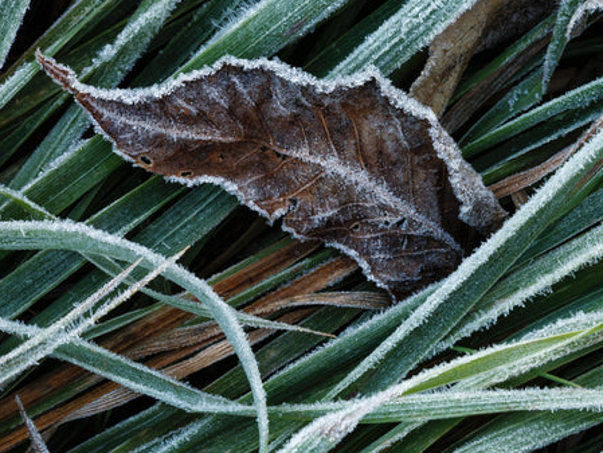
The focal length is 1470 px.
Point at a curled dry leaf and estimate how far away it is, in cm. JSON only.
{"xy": [308, 160], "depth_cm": 22.4}
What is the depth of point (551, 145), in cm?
23.3
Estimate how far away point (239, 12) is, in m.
0.23
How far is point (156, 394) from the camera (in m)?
0.23
